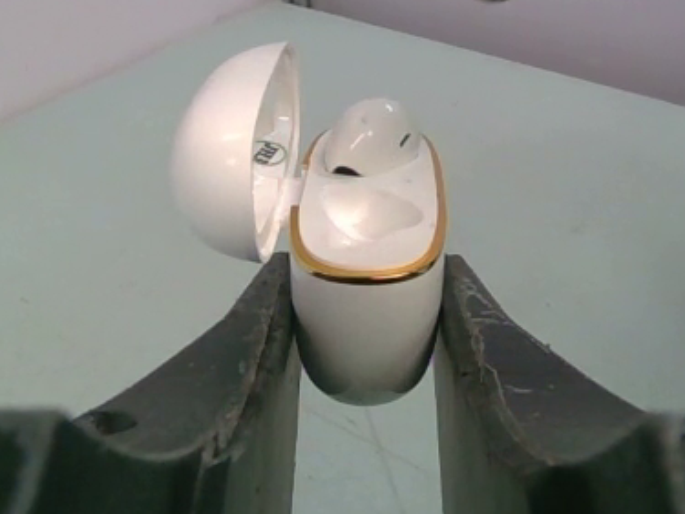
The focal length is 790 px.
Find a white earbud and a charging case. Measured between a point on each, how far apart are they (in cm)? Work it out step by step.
White earbud: at (375, 138), depth ≈ 12.9 cm
Charging case: at (364, 224), depth ≈ 11.2 cm
Offset in the image plane ≈ 1.3 cm
Depth offset = 12.9 − 11.2 = 1.7 cm
Distance = √(offset in the image plane² + depth offset²) = √(1.3² + 1.7²) = 2.1 cm
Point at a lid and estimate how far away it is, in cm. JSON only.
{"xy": [236, 141], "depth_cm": 10.6}
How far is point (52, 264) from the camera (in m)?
0.53
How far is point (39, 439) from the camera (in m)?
0.04
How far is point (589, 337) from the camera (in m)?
0.46
